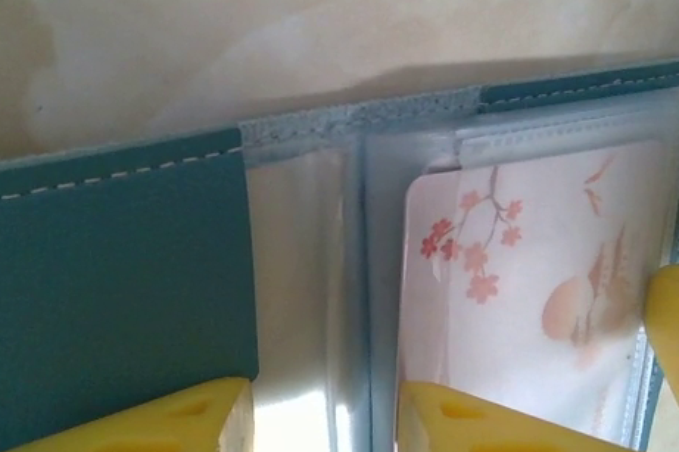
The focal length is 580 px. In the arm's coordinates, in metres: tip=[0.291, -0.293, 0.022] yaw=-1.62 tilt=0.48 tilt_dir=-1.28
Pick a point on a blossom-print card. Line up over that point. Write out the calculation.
Blossom-print card: at (535, 265)
Going straight down, the gripper lands at: (315, 396)
Gap right in the picture ≈ 0.039 m
Gap up in the picture ≈ 0.019 m
Picture right, in the arm's axes = (cos(yaw), sin(yaw)) = (cos(-1.62), sin(-1.62)) = (-0.049, -0.999)
Picture up, in the arm's axes = (-sin(yaw), cos(yaw)) = (0.999, -0.049)
Move = gap right * picture right + gap up * picture up = 0.039 * (-0.049, -0.999) + 0.019 * (0.999, -0.049) = (0.017, -0.040) m
New position = tip + move = (0.291, -0.293) + (0.017, -0.040) = (0.308, -0.333) m
Length of the move = sqrt(0.017^2 + (-0.040)^2) = 0.043 m
Lined up before moving (within 0.02 m)? 0.043 >= 0.02, so no
